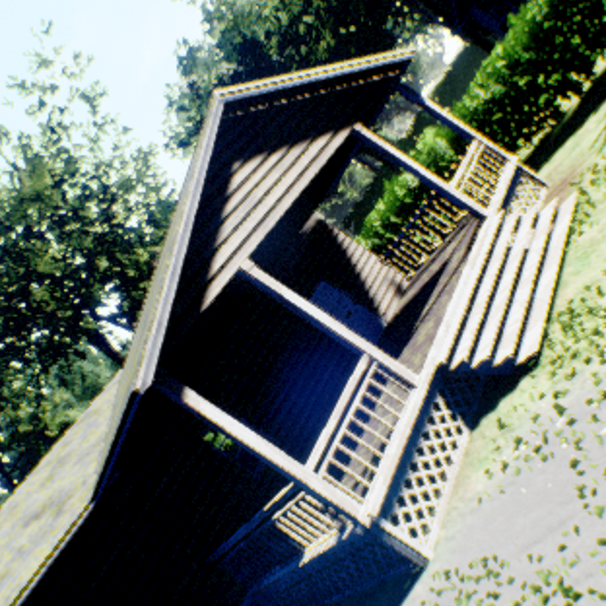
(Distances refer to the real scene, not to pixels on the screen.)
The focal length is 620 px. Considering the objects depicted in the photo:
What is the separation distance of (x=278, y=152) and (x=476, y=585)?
809 cm

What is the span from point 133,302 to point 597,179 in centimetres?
4232

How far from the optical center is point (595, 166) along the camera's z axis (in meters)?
12.4

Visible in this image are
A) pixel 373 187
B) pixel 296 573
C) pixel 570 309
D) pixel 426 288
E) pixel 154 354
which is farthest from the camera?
pixel 373 187

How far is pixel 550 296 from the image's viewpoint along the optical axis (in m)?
10.3

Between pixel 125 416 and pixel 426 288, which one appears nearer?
pixel 125 416

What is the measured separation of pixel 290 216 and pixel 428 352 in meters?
3.85

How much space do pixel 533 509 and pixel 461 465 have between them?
8.34 feet

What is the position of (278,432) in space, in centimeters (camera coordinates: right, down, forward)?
(-58, 296, 1422)

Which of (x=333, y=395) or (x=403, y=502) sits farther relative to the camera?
(x=333, y=395)

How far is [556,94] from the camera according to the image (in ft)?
56.2

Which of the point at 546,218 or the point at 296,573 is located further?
the point at 546,218

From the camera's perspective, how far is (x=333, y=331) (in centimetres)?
994

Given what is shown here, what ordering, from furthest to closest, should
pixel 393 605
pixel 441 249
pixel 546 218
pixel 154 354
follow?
1. pixel 441 249
2. pixel 546 218
3. pixel 393 605
4. pixel 154 354

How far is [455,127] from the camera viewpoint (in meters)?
14.9

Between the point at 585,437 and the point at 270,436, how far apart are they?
837cm

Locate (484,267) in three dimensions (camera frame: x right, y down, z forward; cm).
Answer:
(346, -69, 1199)

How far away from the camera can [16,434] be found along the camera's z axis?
186 feet

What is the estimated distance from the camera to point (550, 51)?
54.9 feet

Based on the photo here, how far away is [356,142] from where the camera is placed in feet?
54.9

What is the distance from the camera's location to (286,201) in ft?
36.6

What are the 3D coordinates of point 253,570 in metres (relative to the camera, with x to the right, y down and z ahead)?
(-0.94, 4.94, 11.47)

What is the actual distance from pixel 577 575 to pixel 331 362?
414 inches
